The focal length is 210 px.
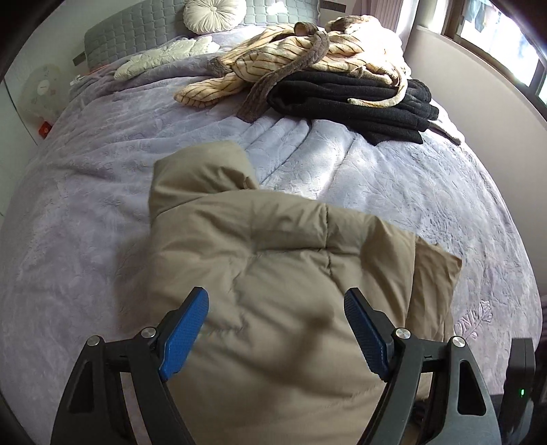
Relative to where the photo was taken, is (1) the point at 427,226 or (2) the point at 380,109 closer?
(1) the point at 427,226

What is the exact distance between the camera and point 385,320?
3.19 inches

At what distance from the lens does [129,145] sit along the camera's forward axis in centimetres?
38.0

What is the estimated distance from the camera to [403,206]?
0.31 m

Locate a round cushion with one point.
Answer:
[214,10]

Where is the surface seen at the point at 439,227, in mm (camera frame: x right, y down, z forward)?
(290, -9, 289)

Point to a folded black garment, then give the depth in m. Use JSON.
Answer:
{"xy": [348, 99], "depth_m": 0.370}

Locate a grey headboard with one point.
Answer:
(136, 30)

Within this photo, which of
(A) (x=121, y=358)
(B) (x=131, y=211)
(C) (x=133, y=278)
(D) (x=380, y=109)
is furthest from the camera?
(D) (x=380, y=109)

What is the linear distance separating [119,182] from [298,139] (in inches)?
14.67

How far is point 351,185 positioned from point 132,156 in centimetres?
44.9

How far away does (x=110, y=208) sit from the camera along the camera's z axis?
0.30 m

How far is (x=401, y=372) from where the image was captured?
0.05m

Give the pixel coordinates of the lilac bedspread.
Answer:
(85,239)

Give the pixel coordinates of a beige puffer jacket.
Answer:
(273, 246)

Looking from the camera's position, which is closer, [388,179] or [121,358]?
[121,358]

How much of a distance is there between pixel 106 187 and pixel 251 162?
0.32 meters

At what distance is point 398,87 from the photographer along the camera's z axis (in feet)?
1.20

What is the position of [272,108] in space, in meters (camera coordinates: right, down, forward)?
(-0.006, -0.281, 0.423)

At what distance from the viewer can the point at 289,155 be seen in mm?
354

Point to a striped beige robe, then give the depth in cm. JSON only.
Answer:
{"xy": [298, 52], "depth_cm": 32.7}

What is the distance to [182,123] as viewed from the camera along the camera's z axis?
1.389 feet

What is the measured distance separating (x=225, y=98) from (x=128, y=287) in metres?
0.48
